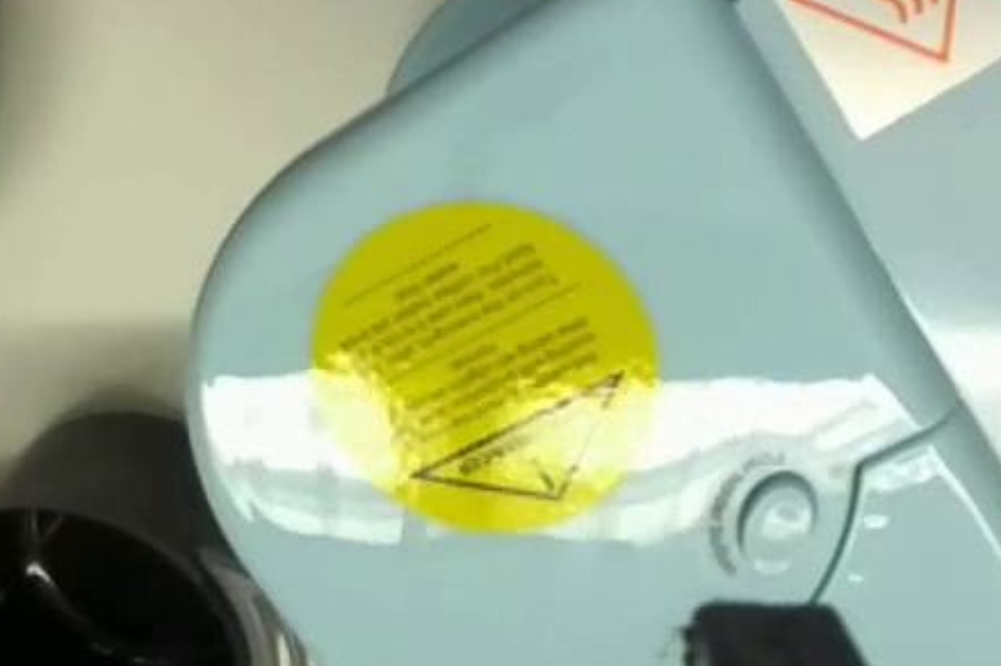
Q1. I need the width of the round yellow label near <479, 322>. [cm]
A1. 6.3 cm

Q2. how far apart the round yellow label near <479, 322> and the round button near <783, 500>
[cm]
A2. 6.4 cm

Q3. If I'm looking through this camera, how far away is the round button near <783, 500>? [cm]
A3. 30.4 cm

